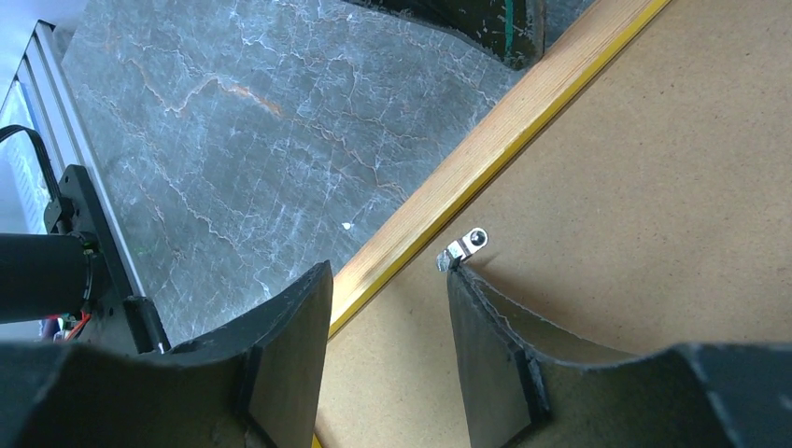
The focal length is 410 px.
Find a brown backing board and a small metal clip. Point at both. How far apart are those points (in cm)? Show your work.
Brown backing board: at (633, 215), depth ~ 12.5 cm
Small metal clip: at (466, 246), depth ~ 15.3 cm
Difference in the image plane ~ 4.9 cm
Depth difference = 15.3 - 12.5 = 2.8 cm
Straight-line distance = sqrt(difference in the image plane**2 + depth difference**2) = sqrt(4.9**2 + 2.8**2) = 5.6 cm
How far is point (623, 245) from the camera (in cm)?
12.6
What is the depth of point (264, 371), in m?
0.070
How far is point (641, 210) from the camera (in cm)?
12.4
